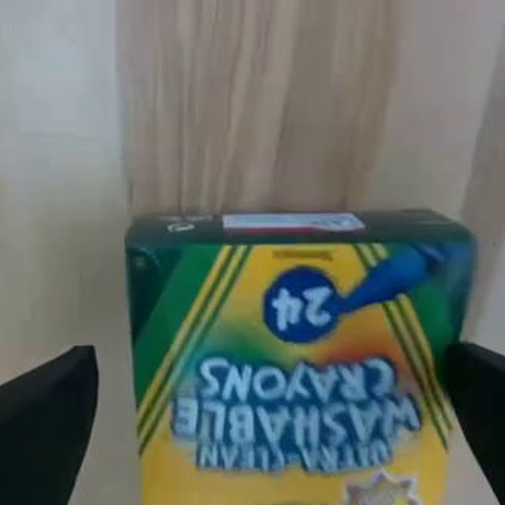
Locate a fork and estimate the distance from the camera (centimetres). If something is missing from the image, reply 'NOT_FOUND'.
NOT_FOUND
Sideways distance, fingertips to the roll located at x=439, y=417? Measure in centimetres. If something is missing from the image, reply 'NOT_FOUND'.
NOT_FOUND
